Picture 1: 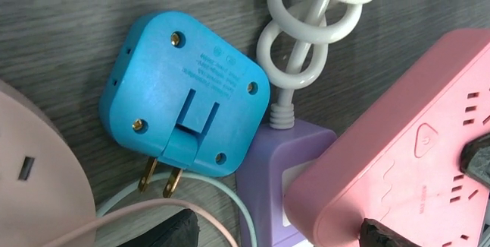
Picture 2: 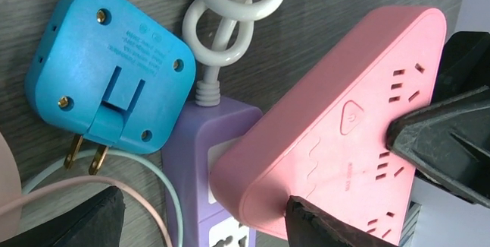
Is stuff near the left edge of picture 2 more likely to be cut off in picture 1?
no
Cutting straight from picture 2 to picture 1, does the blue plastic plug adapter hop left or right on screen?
right
